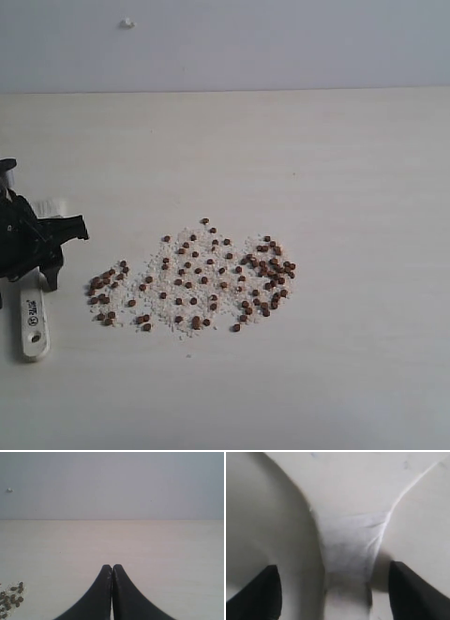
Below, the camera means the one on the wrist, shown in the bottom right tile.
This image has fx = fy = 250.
Question: To center the paint brush near [347, 476] on the gripper's axis, what sideways and vertical motion is required?
Answer: Right: 0.005 m and up: 0.051 m

